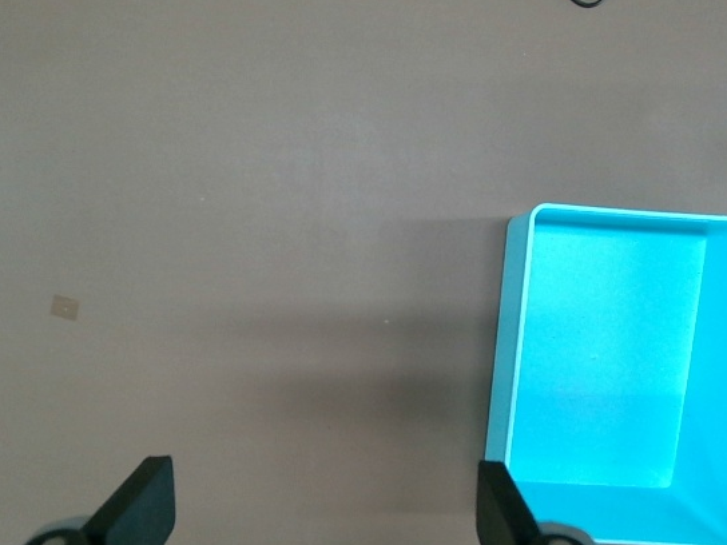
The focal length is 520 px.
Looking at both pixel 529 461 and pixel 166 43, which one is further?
pixel 529 461

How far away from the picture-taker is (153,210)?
1.812 ft

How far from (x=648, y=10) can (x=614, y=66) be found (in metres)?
0.066

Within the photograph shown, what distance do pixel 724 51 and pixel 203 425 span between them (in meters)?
0.690

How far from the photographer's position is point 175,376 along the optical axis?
22.32 inches

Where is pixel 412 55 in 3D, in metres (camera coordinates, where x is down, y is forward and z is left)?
(-0.226, 0.542, -0.051)

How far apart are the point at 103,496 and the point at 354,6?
23.76 inches

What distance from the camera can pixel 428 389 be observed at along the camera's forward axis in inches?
22.49

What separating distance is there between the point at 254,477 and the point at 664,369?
47.7 centimetres

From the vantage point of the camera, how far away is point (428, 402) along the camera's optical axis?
57.2cm

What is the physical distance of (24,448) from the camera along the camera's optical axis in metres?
0.572

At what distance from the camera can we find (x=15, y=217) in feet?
1.809

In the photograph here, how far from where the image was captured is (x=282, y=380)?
569 mm

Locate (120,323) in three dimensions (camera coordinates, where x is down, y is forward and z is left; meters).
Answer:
(0.056, 0.562, 0.265)

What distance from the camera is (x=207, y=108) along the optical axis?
0.544 meters

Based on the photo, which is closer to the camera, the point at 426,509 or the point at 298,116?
the point at 298,116

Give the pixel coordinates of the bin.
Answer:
(523, 349)
